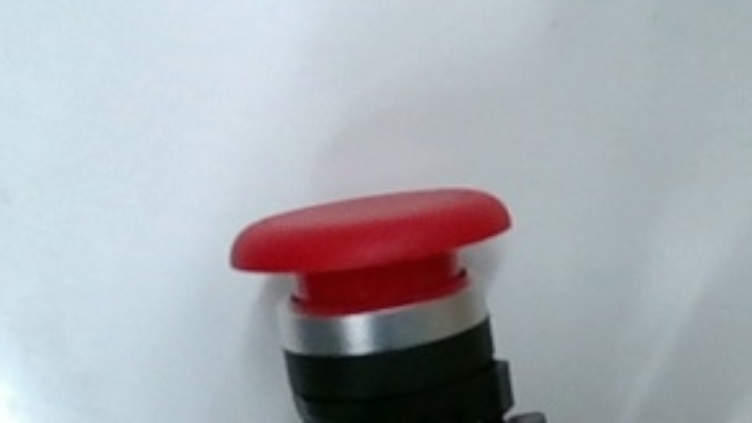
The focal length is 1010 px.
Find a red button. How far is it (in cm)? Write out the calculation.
Pixel: (374, 253)
Opposite edges: (249, 272), (493, 234)
Size in the image = √((493 − 249)² + (272 − 234)²) = 247 px
Real size ≈ 3.4 cm
Distance = focal length × real size / size in the image = 1010 × 3.4 / 247 = 13.9 cm
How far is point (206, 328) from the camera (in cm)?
17.2
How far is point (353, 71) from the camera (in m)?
0.16
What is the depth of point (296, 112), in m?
0.16
